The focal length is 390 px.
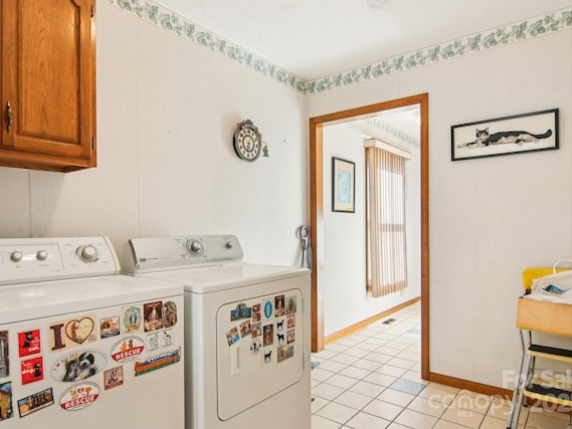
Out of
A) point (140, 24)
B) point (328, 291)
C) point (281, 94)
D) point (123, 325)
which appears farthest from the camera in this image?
point (328, 291)

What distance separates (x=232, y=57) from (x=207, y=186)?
3.12 feet

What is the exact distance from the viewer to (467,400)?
8.31 ft

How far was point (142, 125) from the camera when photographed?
2155 millimetres

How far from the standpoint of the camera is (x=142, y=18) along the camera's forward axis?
2167 mm

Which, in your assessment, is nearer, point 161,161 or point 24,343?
point 24,343

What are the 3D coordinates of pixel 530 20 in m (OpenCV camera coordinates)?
(1.53, -1.22, 2.43)

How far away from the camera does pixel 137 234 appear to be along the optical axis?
2118 millimetres

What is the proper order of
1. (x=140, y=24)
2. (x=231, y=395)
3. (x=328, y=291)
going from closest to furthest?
(x=231, y=395)
(x=140, y=24)
(x=328, y=291)

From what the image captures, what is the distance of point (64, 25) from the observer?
1.53 m

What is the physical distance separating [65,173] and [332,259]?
2622mm

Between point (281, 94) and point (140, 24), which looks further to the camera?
point (281, 94)

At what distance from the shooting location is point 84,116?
1580 millimetres

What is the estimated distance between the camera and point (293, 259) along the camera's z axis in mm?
3301

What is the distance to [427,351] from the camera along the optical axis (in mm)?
2838

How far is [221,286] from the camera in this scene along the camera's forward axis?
60.1 inches

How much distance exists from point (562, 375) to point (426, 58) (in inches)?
88.9

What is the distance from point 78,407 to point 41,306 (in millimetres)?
322

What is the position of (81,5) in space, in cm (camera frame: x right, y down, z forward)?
(-84, -86, 159)

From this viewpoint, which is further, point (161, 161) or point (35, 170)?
point (161, 161)

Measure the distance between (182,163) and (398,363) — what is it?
2367 mm

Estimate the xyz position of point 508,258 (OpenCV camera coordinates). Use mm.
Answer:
(1450, 288, 2529)

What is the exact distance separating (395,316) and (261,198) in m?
2.79
